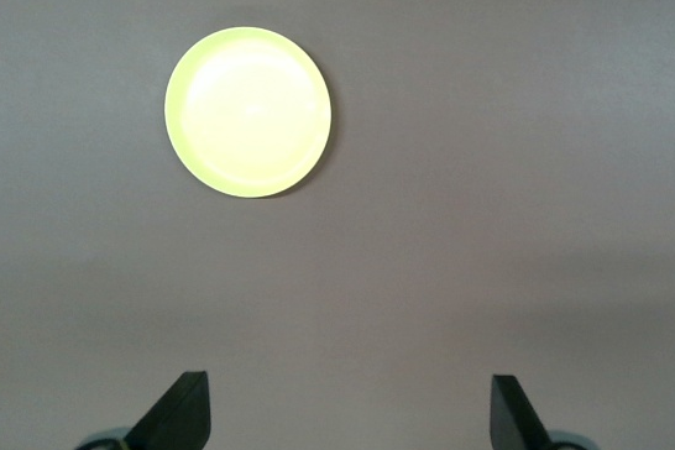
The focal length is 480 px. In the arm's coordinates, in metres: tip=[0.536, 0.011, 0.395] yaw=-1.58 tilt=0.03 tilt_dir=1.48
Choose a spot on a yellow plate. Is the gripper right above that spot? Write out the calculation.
Yellow plate: pixel (249, 116)
Spot straight below the gripper: (386, 224)
Gap right in the picture ~ -0.154 m
Gap up in the picture ~ 0.127 m
Picture right, in the arm's axes = (cos(yaw), sin(yaw)) = (cos(-1.58), sin(-1.58)) = (-0.009, -1.000)
Picture up, in the arm's axes = (-sin(yaw), cos(yaw)) = (1.000, -0.009)
Move = gap right * picture right + gap up * picture up = -0.154 * (-0.009, -1.000) + 0.127 * (1.000, -0.009) = (0.128, 0.153) m
Target = tip + move = (0.536, 0.011) + (0.128, 0.153) = (0.664, 0.164) m
Distance to move = sqrt(0.128**2 + 0.153**2) = 0.199 m
Lined up (within 0.02 m)? 0.199 >= 0.02, so no
